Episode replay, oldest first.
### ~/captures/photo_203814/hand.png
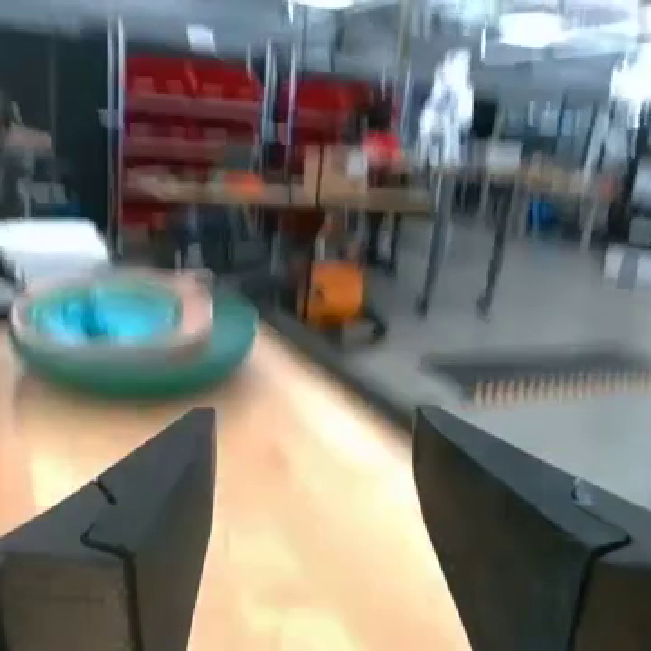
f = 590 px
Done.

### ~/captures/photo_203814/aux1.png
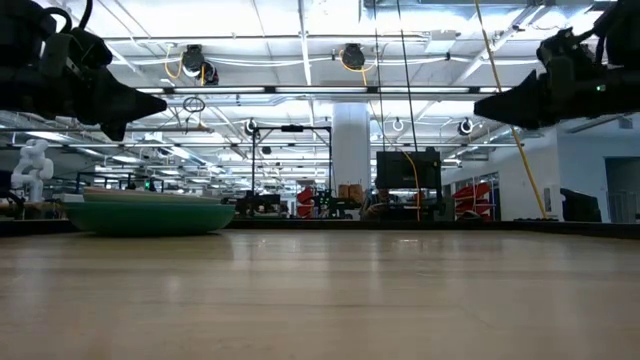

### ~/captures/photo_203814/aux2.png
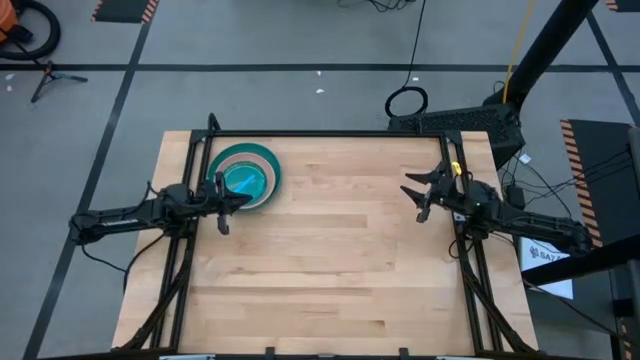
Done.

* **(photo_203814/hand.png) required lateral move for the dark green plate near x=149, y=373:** left
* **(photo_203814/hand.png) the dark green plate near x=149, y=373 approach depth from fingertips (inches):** 14.2
